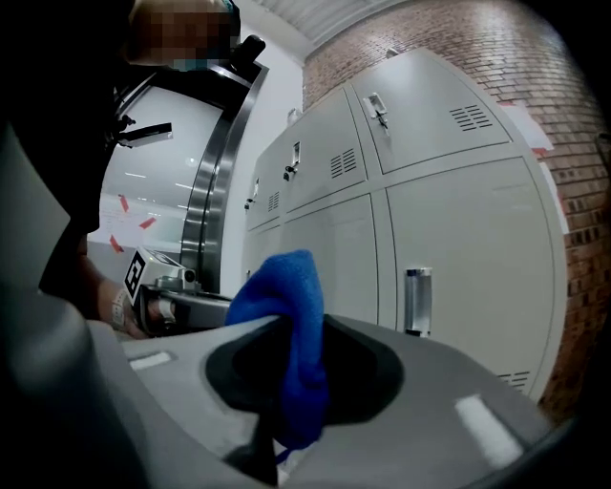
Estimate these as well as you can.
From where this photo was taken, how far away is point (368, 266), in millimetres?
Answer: 245
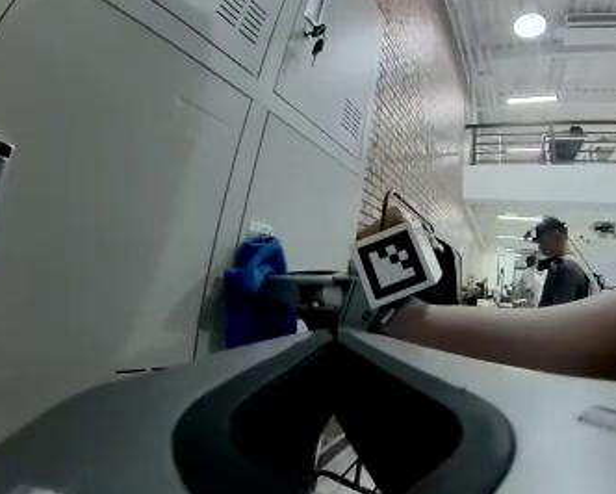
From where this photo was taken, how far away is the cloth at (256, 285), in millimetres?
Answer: 302
